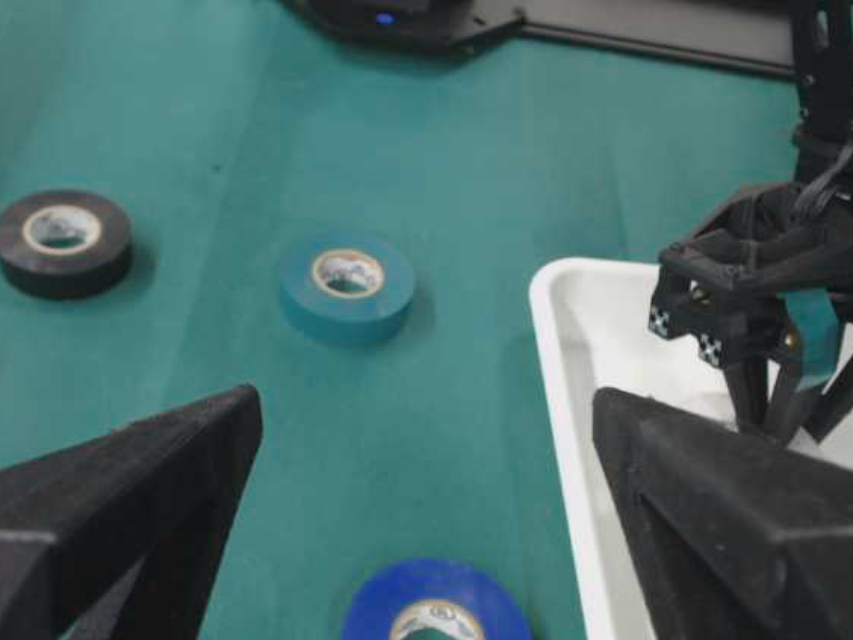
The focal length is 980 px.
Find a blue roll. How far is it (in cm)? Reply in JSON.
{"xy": [413, 596], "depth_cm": 37.3}
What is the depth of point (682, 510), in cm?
11.5
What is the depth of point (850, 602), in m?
0.08
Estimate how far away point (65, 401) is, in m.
0.43
